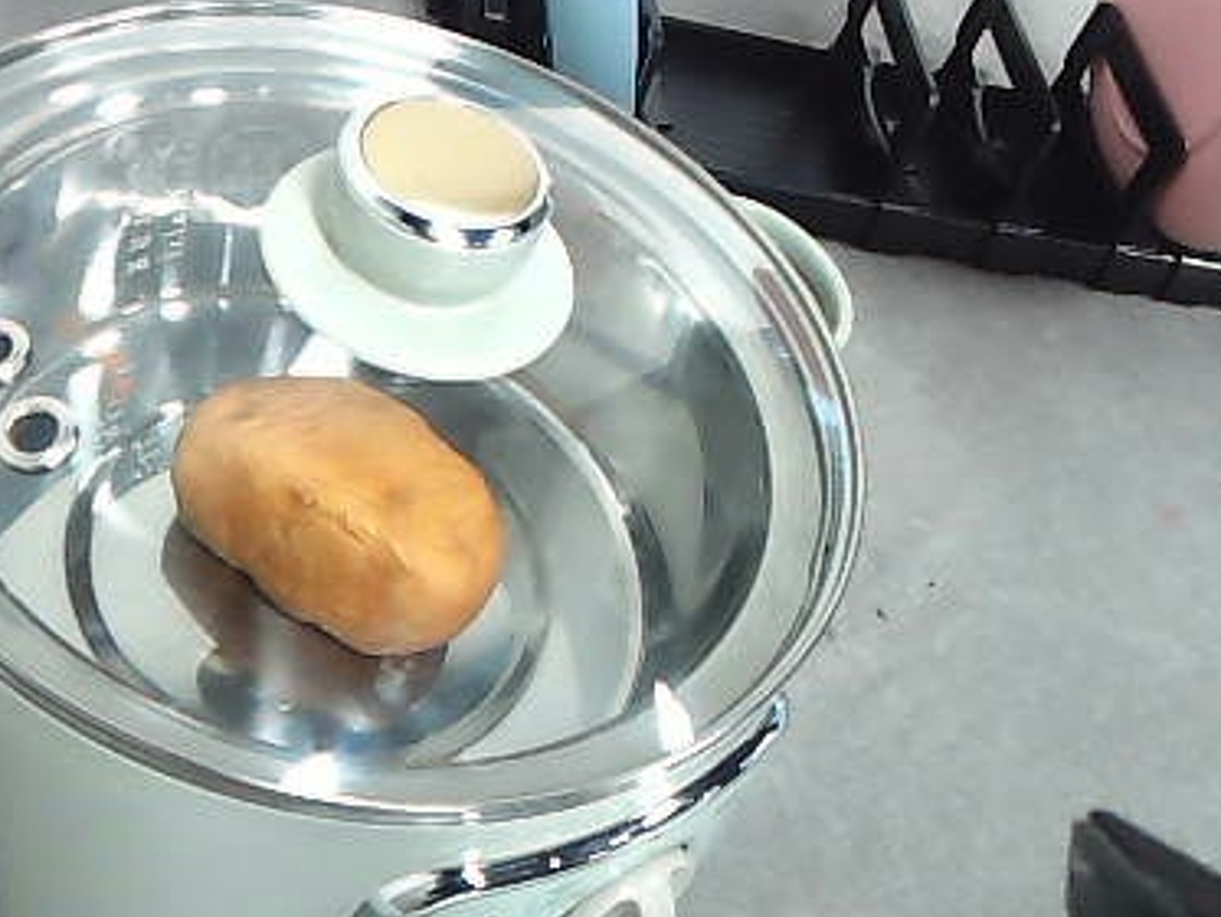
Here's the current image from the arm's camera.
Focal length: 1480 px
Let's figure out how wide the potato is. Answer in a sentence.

Side to side, the width of the potato is about 6.2 cm.

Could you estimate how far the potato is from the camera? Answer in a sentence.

Seen from the camera, the potato lies at a depth of 37.0 cm.

